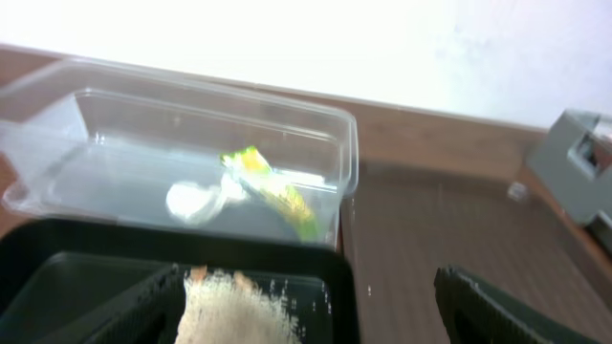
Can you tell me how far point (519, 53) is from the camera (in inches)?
22.32

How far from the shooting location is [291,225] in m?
0.27

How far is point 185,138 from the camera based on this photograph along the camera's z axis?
387 mm

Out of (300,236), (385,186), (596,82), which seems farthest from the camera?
(596,82)

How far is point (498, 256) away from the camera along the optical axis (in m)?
0.35

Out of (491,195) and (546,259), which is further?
(491,195)

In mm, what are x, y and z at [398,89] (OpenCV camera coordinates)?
(177, -164, 611)

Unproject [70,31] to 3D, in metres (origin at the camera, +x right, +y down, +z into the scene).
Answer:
(-0.421, -0.251, 0.543)

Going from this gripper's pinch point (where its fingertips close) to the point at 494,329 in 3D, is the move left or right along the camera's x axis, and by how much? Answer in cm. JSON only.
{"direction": "right", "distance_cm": 4.2}

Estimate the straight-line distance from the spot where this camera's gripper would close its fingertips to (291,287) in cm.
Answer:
19.8

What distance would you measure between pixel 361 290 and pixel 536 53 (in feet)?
1.87

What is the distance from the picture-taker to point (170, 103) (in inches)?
13.97

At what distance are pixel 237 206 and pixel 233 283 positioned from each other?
6.7 cm

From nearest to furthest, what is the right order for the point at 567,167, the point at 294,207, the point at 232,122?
the point at 294,207 → the point at 232,122 → the point at 567,167

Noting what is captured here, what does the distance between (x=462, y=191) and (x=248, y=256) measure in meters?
0.32

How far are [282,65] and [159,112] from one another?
0.28m

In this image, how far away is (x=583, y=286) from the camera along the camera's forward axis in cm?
33.9

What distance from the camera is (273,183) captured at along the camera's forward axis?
0.24 metres

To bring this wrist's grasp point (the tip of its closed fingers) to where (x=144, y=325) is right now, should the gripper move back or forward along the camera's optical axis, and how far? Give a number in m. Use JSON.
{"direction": "back", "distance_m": 0.021}

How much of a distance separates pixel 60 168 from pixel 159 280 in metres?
0.27

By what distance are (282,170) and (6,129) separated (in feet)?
0.86

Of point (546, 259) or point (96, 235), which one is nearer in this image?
point (96, 235)

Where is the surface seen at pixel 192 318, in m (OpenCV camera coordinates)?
(-0.090, 0.114, 0.241)

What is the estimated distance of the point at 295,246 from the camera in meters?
0.28

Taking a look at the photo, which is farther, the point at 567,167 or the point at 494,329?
the point at 567,167

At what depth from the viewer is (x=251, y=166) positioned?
0.35 metres

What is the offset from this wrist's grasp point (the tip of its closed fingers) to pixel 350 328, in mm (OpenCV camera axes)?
(34, 87, 144)
